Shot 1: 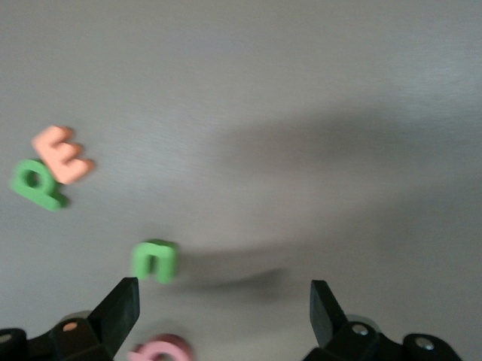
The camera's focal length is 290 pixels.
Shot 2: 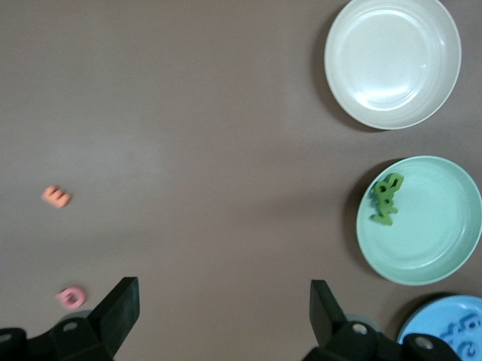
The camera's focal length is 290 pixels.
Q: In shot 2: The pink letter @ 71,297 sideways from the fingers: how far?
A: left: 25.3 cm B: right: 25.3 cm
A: A
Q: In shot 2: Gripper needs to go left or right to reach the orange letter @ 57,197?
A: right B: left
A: B
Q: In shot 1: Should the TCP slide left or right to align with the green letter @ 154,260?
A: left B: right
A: A
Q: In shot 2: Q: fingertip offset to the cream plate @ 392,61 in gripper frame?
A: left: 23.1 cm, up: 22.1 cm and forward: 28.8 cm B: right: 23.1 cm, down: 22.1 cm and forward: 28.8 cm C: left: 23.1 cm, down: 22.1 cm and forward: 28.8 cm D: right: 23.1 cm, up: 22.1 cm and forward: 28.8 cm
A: D
